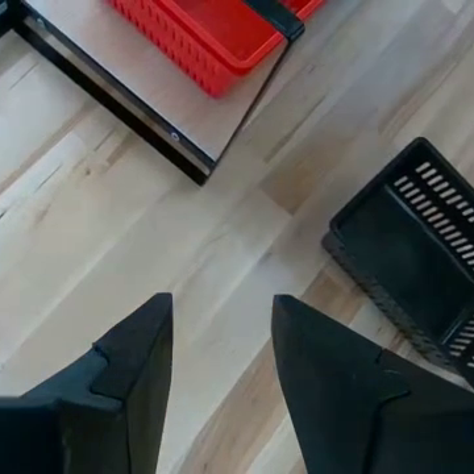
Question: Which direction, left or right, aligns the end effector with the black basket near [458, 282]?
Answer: Right

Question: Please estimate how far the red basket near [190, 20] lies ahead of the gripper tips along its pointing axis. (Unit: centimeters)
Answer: 18 centimeters

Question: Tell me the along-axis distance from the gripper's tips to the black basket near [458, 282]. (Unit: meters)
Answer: 0.24 meters

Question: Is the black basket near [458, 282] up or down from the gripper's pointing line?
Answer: Down

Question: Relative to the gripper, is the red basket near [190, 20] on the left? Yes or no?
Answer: Yes

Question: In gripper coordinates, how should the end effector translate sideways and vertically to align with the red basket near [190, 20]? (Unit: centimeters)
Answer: Left by 1 centimeter, then up by 9 centimeters

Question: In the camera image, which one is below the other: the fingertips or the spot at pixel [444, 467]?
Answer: The spot at pixel [444, 467]

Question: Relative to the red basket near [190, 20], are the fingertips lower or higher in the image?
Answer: Lower

